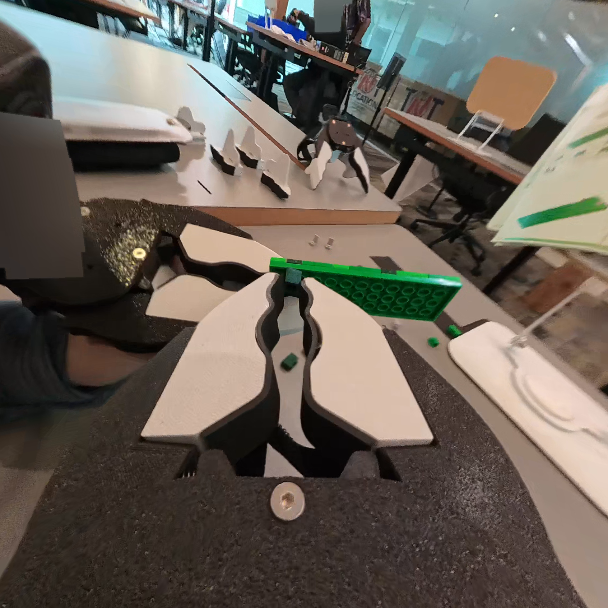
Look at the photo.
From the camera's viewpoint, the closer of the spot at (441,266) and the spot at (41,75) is the spot at (41,75).
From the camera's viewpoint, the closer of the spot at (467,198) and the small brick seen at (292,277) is the small brick seen at (292,277).
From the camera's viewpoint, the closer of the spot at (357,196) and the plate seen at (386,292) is the plate seen at (386,292).
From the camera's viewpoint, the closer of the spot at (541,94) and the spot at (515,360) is the spot at (515,360).
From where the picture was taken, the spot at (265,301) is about 10.6 cm away.
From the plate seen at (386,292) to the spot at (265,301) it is 7.4 cm.
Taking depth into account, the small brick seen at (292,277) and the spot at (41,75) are 11.4 cm apart.
